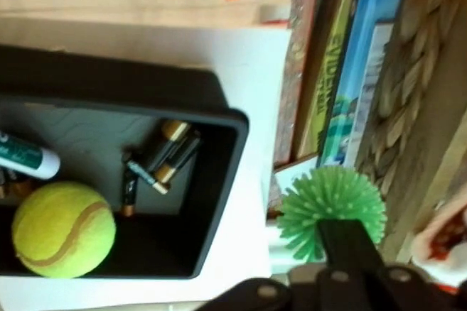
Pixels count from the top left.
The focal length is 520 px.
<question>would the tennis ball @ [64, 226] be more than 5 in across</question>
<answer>No.</answer>
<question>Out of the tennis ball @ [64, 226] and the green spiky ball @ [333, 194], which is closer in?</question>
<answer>The green spiky ball is closer to the camera.</answer>
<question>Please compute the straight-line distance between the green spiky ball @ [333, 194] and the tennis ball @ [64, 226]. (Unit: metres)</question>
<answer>0.197 m or so.</answer>
